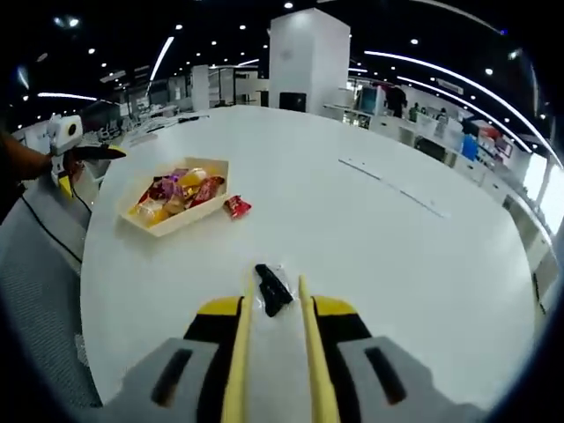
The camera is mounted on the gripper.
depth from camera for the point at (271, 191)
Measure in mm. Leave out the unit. 303
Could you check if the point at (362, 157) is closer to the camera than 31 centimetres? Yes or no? No.
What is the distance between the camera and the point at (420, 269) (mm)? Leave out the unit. 178
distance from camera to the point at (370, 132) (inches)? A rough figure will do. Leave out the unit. 32
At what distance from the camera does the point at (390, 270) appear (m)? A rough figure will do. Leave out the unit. 0.18
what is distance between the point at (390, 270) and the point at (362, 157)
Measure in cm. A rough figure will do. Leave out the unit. 39
